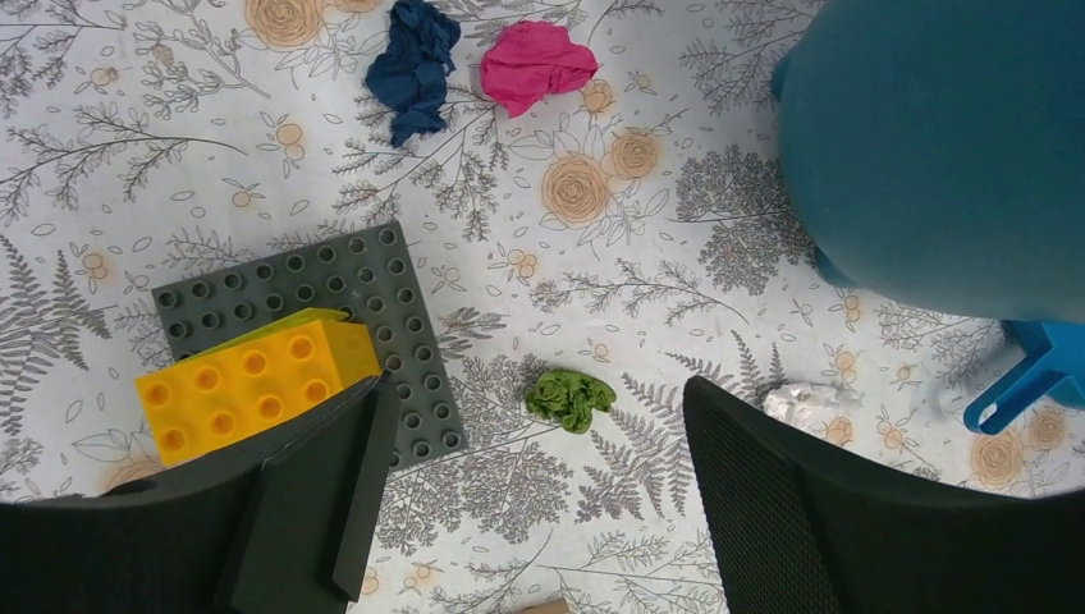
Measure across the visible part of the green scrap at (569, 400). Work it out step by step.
Actual size ≈ 2.9 cm
Endpoints: (560, 421), (582, 373)
Apparent size = √((582 - 560)² + (421 - 373)²) = 53 px
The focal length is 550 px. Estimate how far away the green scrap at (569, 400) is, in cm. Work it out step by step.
Distance from the camera = focal length × actual size / apparent size = 550 × 2.9 / 53 = 30.1 cm
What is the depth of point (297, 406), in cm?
19.0
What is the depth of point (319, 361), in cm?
19.2
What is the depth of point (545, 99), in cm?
31.2
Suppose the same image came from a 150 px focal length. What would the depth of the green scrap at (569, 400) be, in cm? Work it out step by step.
Distance from the camera = focal length × actual size / apparent size = 150 × 2.9 / 53 = 8.2 cm
